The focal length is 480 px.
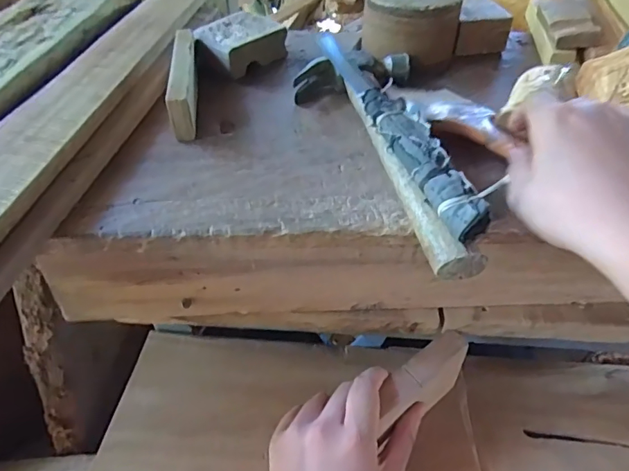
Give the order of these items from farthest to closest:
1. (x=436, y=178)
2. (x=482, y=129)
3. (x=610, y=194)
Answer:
(x=482, y=129) > (x=436, y=178) > (x=610, y=194)

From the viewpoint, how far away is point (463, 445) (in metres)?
0.415

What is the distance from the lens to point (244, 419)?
417mm

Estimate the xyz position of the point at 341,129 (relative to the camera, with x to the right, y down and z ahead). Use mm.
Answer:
(24, -97, 444)

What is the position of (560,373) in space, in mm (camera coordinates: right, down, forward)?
(243, 137, 480)

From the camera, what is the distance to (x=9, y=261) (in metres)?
0.318

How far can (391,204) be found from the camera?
37.5 cm

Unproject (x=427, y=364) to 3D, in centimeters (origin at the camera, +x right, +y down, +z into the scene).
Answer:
(9.2, 10.5, 39.6)

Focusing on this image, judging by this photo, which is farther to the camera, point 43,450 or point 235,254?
point 43,450

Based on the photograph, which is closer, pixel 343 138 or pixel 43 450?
pixel 343 138

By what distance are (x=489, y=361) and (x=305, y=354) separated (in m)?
0.185

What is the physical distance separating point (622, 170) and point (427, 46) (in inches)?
11.13

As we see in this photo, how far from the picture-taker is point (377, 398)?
0.357 metres

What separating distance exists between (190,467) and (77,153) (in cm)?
25.9

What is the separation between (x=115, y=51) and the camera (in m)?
0.487

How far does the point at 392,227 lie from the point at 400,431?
0.158m

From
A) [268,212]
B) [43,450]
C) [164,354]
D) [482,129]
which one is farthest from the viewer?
[43,450]

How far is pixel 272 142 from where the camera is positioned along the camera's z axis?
1.413 feet

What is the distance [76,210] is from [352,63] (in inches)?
11.08

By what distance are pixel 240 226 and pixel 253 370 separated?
0.556 feet

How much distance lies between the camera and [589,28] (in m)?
0.503

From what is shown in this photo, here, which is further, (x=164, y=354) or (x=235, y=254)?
(x=164, y=354)

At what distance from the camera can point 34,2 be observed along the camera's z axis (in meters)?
0.557
